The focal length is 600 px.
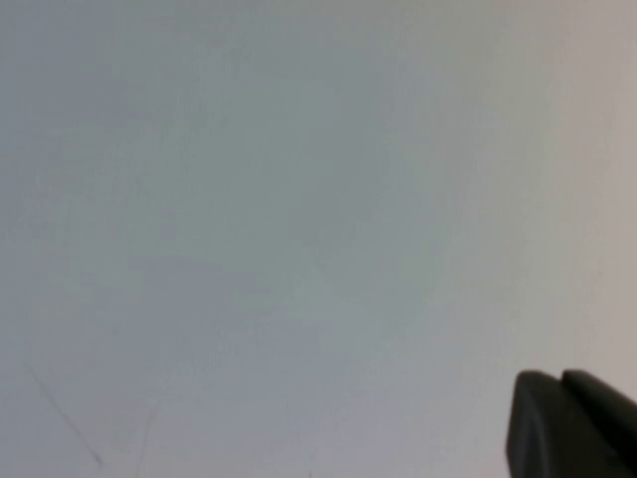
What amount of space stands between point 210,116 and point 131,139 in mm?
44

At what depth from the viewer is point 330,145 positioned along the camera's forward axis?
0.350m

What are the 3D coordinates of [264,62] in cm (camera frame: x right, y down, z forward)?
(-2.9, -10.6, 33.9)

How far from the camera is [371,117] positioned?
35.4 cm

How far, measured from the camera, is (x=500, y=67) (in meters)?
0.366

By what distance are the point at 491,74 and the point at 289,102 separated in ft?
0.408

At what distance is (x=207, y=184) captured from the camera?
33.8 centimetres

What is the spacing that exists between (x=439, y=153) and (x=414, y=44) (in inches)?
2.57

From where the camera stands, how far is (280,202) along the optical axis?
34.6cm

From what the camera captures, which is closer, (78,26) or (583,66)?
(78,26)

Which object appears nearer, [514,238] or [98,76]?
[98,76]

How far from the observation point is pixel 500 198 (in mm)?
372

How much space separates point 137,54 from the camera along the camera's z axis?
1.073 ft

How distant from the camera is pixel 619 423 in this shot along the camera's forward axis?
0.093m

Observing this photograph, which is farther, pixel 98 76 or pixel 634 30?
pixel 634 30

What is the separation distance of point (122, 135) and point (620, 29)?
0.307 meters

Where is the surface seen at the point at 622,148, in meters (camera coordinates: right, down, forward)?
(0.193, -0.065, 0.384)

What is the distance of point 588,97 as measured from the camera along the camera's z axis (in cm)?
37.8

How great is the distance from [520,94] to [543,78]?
18 mm

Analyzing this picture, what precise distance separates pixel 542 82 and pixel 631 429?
0.322 metres

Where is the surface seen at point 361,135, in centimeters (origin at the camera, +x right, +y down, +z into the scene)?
(2.6, -6.8, 35.3)
